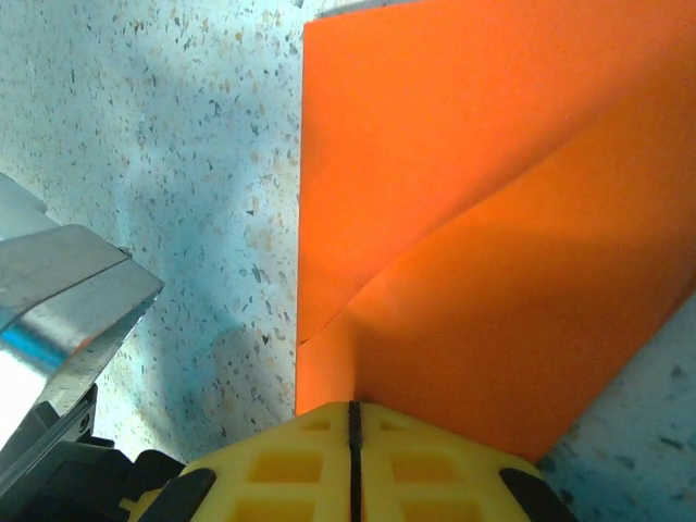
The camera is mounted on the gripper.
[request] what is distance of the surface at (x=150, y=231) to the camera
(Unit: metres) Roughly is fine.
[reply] 0.15
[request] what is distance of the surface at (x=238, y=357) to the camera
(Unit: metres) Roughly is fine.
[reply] 0.13
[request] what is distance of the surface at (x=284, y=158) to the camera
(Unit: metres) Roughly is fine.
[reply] 0.10
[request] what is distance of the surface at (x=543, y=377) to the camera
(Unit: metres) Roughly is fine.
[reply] 0.07
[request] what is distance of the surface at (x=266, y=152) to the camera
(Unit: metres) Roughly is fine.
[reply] 0.10
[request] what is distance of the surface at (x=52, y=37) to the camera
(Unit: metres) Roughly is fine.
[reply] 0.18
